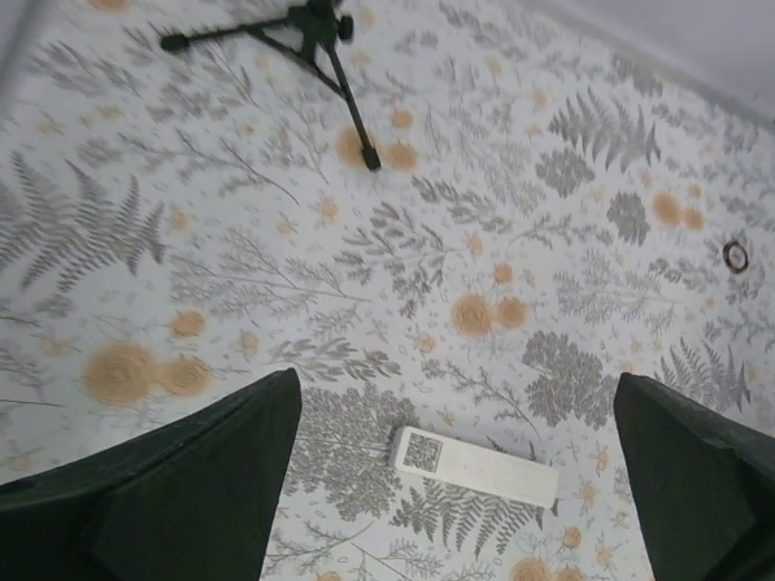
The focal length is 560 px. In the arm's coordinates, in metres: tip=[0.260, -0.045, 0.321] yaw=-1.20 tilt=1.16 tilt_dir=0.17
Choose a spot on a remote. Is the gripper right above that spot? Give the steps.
Remote: at (435, 457)
Going straight down, the gripper lands at: (295, 429)
Error right in the image ~ 0.108 m
Error up in the image ~ -0.020 m
Image right, in the arm's axes = (cos(yaw), sin(yaw)) = (cos(-1.20), sin(-1.20)) = (0.362, -0.932)
Image up, in the arm's axes = (-sin(yaw), cos(yaw)) = (0.932, 0.362)
Move = error right * image right + error up * image up = 0.108 * (0.362, -0.932) + (-0.020) * (0.932, 0.362) = (0.020, -0.108) m
New position = tip + move = (0.260, -0.045) + (0.020, -0.108) = (0.280, -0.153) m
Length of the move = sqrt(0.020**2 + (-0.108)**2) = 0.110 m
Lined up (within 0.02 m)? 0.110 >= 0.02, so no
